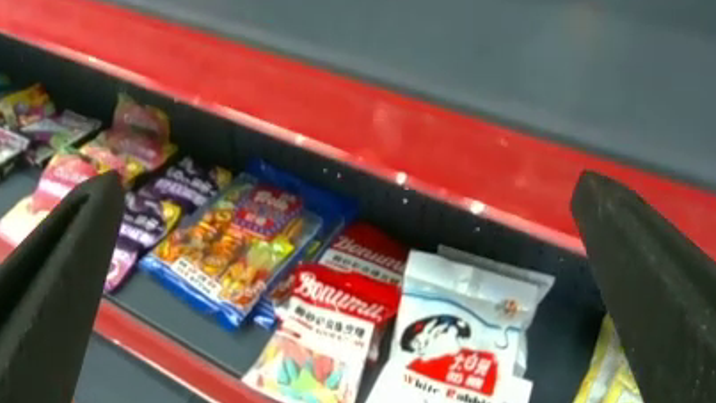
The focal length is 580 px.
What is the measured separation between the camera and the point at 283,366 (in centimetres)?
61.3

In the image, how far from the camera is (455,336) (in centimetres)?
61.5

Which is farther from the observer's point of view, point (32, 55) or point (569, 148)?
point (32, 55)

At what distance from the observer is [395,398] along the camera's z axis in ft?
1.916

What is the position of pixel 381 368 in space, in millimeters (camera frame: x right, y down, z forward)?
(24, 178, 624)

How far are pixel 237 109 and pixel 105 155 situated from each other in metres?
0.612

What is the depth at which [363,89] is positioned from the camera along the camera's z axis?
0.287 metres

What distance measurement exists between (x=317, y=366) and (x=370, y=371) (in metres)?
0.057

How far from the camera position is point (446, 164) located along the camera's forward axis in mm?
276

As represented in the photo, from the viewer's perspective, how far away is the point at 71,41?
0.364 m

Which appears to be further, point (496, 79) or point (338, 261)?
point (338, 261)

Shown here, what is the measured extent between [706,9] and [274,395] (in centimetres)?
48.4

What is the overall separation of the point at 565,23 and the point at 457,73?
0.094 m

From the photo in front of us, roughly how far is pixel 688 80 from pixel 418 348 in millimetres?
382

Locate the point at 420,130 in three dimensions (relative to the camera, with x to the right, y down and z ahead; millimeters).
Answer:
(28, -33, 279)

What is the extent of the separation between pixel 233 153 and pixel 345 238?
22.9 centimetres

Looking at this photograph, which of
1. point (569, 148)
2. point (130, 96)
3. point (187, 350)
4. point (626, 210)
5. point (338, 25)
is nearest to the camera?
point (626, 210)

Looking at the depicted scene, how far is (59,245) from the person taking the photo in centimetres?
9.7

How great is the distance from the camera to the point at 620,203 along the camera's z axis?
121 mm

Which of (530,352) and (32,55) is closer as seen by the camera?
(530,352)

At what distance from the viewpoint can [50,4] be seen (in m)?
0.366

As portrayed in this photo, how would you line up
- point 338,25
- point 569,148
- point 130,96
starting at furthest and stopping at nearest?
point 130,96 → point 338,25 → point 569,148

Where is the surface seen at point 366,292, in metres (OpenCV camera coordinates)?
(0.009, 0.102, 0.656)
